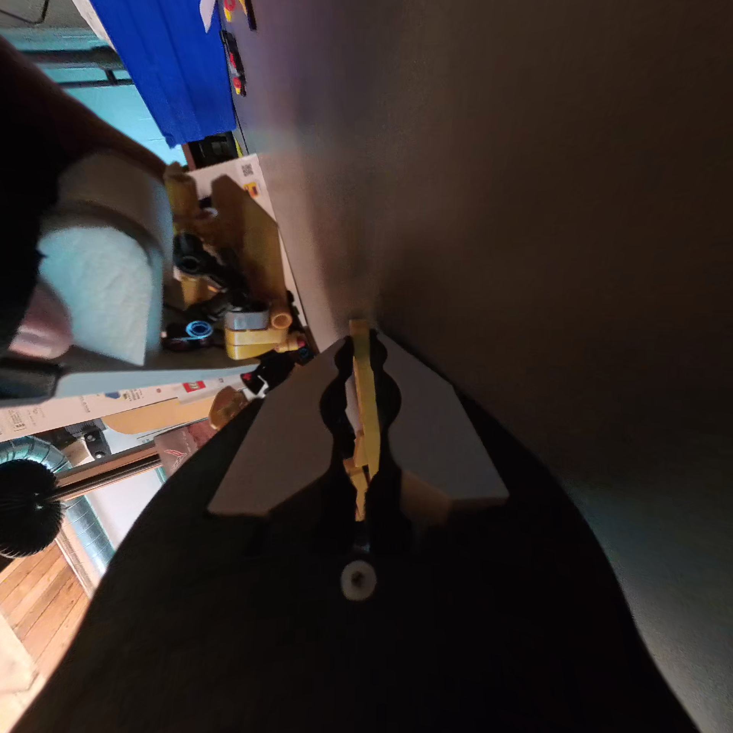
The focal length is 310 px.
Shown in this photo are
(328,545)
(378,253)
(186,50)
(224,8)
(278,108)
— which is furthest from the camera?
(186,50)

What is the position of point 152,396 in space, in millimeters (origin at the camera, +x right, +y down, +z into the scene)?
(-324, 45, 465)

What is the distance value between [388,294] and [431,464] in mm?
80

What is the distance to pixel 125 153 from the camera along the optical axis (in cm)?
8.7

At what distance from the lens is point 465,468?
7.3cm

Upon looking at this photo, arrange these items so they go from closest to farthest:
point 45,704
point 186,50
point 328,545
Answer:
point 45,704 < point 328,545 < point 186,50

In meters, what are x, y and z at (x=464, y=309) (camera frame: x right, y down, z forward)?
(0.028, -0.016, 0.087)

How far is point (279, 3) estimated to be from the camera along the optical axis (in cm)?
14.5

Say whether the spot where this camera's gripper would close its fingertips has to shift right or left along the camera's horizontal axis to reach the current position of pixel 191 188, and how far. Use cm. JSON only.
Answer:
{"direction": "left", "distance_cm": 4.9}

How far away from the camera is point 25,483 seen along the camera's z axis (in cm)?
130.3

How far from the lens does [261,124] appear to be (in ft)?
0.925

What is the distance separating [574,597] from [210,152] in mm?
1511

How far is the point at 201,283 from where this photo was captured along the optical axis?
91 millimetres

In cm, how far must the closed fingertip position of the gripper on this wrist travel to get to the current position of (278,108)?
17.6

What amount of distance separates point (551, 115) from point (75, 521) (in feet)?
12.585

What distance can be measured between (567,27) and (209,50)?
46.0cm

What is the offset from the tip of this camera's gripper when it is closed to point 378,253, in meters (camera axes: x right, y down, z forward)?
(0.005, -0.033, -0.023)

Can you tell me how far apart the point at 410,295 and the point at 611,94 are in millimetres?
75

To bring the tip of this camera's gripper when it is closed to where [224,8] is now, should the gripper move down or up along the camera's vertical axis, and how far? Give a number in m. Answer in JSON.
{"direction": "up", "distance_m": 0.283}

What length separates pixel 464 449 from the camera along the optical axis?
0.078 metres

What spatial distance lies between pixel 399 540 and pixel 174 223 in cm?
16.3

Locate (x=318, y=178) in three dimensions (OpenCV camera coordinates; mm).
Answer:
(-27, -106, 173)

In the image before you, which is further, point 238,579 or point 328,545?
point 328,545

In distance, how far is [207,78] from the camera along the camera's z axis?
36.9 cm

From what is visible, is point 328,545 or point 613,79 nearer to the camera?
point 613,79

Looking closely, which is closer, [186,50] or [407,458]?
[407,458]

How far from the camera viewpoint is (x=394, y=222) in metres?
0.108
